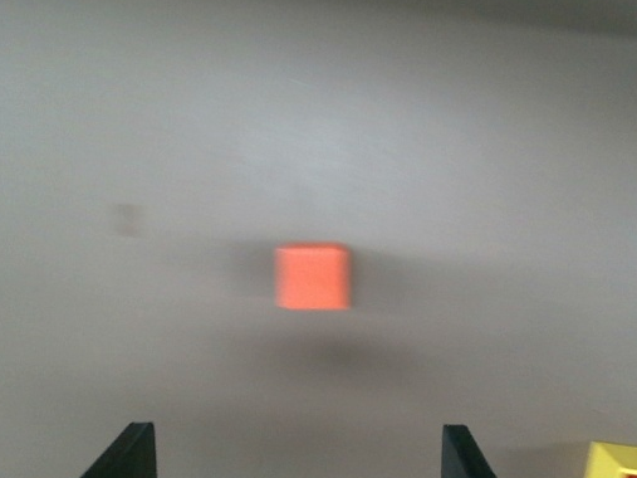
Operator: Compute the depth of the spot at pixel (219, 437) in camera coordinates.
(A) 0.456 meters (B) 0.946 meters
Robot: A
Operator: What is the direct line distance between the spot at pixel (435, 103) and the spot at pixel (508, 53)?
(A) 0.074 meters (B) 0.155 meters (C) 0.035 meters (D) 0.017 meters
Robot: A
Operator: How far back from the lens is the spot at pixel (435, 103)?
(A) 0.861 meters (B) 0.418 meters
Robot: B
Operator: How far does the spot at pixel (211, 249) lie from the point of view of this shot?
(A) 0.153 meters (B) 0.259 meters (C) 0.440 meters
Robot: C
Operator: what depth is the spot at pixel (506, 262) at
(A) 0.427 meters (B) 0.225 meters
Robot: A
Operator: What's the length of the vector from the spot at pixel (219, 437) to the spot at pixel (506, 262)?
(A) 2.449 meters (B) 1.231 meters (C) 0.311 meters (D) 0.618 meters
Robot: C
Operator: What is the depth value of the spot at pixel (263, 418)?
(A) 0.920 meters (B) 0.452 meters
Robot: B
